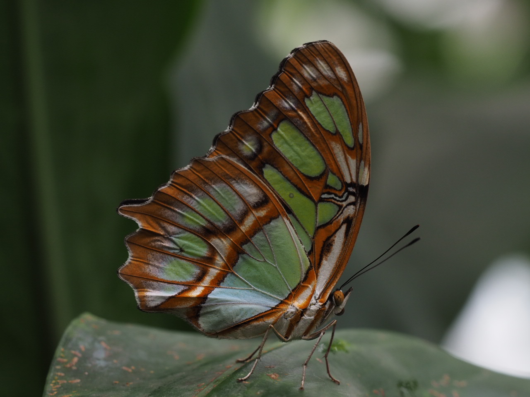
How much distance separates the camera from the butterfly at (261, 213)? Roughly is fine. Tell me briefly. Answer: The distance between the lens and the butterfly at (261, 213) is 15cm.
